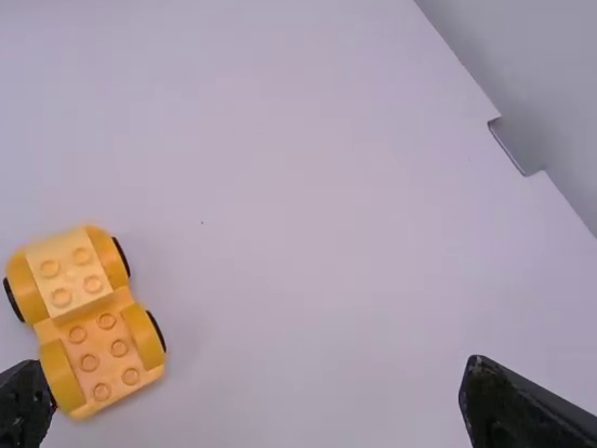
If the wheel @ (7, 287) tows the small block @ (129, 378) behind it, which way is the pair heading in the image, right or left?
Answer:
left
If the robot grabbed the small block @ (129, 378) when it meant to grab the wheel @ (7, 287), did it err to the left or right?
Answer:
right
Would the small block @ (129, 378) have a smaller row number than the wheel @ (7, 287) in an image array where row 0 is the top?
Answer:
no
